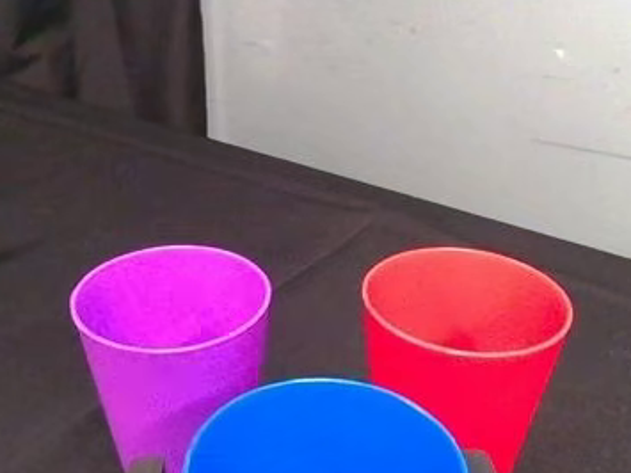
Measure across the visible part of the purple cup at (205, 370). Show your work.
Real span ≈ 5.4 cm
Edge pixels: (103, 405), (263, 351)
Span in the image = sqrt((263 - 103)^2 + (405 - 351)^2) = 169 px
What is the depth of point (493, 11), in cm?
68.5
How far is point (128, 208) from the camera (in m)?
0.47
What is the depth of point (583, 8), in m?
0.63
